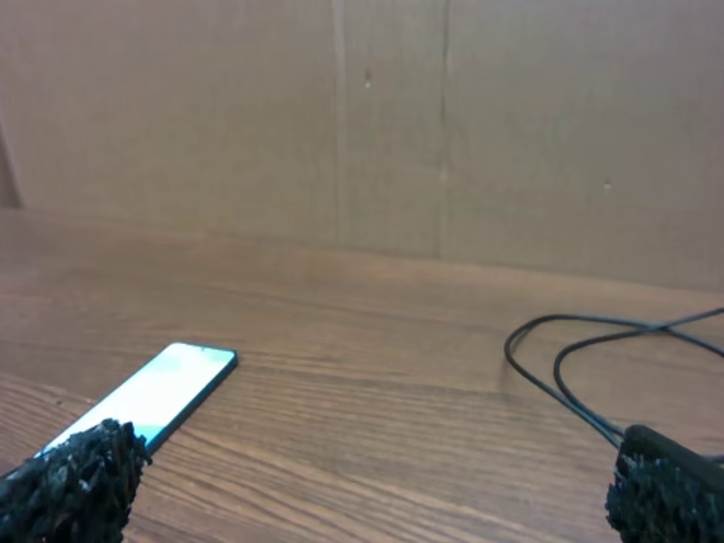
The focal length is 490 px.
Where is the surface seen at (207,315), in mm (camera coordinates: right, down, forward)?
(-167, 48, 539)

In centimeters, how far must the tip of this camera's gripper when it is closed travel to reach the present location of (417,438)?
27.7

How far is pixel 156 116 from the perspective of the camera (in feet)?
2.46

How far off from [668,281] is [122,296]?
643 mm

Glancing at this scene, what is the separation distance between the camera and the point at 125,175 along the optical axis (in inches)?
32.32

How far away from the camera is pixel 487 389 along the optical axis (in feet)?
1.31

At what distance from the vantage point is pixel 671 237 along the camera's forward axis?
53.4cm

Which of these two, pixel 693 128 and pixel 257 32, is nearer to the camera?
pixel 693 128

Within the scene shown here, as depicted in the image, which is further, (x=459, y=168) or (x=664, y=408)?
(x=459, y=168)

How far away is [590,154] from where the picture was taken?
1.757 ft

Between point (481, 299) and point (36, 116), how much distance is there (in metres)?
0.81

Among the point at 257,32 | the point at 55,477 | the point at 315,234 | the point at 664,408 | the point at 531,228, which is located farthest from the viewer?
the point at 315,234

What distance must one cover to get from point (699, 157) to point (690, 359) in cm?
22.1

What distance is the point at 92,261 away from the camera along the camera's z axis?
2.303 feet

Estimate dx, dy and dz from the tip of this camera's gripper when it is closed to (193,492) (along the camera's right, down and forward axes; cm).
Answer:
(-11.3, 11.0, 22.8)

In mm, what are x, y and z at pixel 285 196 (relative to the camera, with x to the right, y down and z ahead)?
(-109, -108, 714)

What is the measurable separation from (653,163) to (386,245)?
0.34m

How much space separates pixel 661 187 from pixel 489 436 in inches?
14.11

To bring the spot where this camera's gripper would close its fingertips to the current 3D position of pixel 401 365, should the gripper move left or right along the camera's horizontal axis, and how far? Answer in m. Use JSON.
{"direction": "right", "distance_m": 0.033}

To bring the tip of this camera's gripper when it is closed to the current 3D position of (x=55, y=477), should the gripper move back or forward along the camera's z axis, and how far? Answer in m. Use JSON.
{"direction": "back", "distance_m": 0.022}

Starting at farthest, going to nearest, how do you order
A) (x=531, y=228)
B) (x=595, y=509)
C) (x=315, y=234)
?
(x=315, y=234)
(x=531, y=228)
(x=595, y=509)

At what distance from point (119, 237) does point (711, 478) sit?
84.8 cm

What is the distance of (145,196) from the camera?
32.34 inches

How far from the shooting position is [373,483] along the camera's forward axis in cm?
32.1

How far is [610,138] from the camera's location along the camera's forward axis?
20.52 inches

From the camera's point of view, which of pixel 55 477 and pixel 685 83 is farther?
pixel 685 83

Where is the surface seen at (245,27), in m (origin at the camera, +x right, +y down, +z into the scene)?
(-0.152, -0.318, 0.641)
